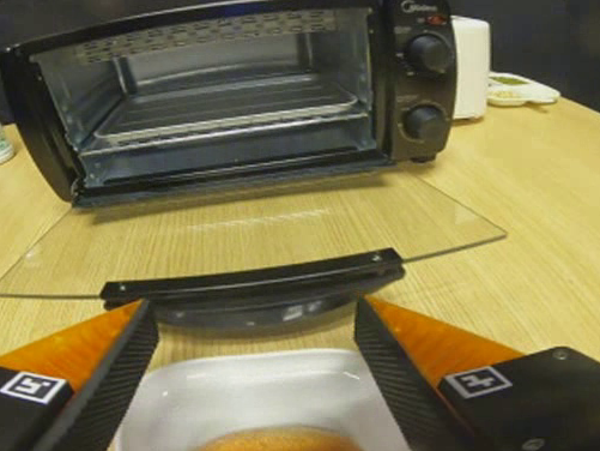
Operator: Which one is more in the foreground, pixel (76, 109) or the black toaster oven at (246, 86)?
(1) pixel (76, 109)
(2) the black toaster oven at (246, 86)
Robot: (1)
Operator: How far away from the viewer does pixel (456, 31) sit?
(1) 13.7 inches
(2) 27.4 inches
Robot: (1)
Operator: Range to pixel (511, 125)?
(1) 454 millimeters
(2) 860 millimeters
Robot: (1)
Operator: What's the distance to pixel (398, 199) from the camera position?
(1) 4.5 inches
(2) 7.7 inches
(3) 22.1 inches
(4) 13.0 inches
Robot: (4)
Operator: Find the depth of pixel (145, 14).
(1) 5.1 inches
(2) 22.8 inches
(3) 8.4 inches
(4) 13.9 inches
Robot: (3)
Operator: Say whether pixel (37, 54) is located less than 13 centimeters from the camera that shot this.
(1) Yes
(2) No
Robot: (2)
